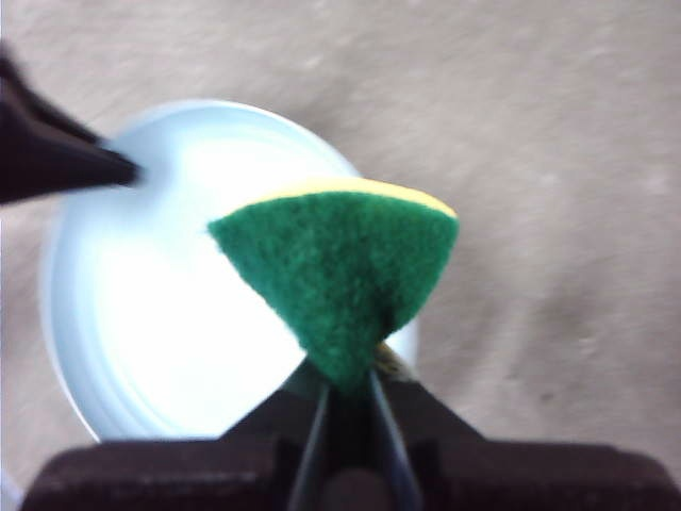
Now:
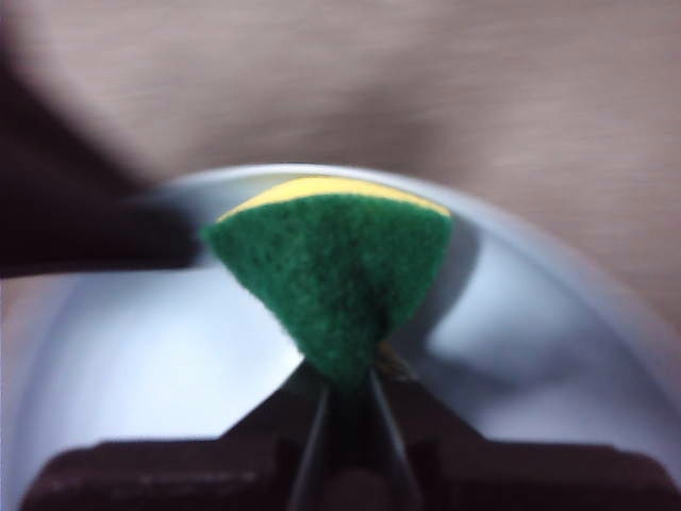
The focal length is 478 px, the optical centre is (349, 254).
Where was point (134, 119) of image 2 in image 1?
hidden
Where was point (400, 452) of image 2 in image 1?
on the gripper
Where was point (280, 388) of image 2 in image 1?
on the gripper
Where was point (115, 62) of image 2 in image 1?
hidden
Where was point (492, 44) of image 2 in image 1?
[360, 98]
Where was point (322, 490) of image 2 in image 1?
on the gripper
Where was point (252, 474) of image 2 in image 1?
on the gripper
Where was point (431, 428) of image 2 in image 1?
on the gripper
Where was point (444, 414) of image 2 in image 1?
on the gripper
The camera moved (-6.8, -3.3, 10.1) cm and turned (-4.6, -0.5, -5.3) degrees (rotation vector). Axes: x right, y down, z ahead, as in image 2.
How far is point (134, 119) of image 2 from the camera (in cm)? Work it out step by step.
In image 1: hidden, so can't triangulate
Estimated depth ≈ 34.8 cm
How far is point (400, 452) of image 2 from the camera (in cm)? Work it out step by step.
In image 1: it moves with the camera, so can't triangulate
Estimated depth ≈ 7.6 cm
